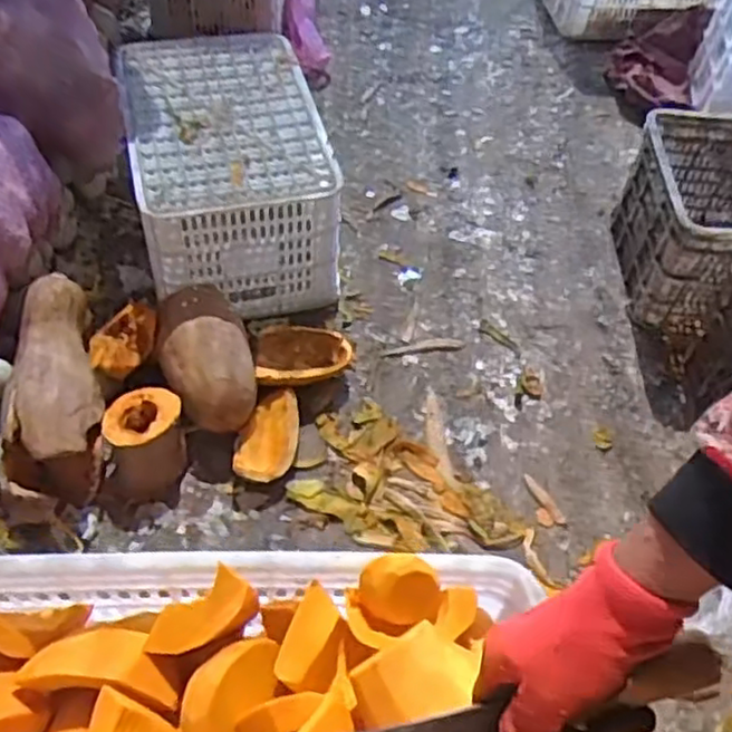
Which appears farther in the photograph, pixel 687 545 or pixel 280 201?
pixel 280 201

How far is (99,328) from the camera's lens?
1327mm

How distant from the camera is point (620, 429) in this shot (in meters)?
1.37

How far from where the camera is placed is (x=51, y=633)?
60.3 centimetres

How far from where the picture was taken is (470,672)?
1.824 feet

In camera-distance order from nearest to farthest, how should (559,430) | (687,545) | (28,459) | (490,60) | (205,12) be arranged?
(687,545)
(28,459)
(559,430)
(205,12)
(490,60)

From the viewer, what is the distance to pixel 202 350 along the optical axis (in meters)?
1.19

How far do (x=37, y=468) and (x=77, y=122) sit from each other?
0.65 m

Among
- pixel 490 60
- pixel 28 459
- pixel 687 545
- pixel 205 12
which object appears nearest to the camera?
pixel 687 545

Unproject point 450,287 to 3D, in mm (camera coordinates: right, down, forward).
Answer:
(165, -154, 1514)

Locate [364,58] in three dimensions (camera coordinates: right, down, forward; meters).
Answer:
(-0.004, -0.736, 1.849)

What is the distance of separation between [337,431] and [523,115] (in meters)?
0.97

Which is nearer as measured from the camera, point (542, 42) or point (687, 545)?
point (687, 545)

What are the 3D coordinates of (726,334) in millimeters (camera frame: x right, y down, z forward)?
(618, -54, 1321)

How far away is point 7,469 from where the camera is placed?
1089mm

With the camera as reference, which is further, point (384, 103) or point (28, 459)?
point (384, 103)

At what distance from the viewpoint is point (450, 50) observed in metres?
1.92

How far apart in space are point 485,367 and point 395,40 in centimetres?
95.7

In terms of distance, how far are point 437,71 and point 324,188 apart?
80.3 centimetres

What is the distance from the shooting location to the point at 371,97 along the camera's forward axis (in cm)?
178.0

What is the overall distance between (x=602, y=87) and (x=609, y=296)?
0.62m

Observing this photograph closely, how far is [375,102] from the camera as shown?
1.78m

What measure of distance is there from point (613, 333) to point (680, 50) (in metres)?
1.00
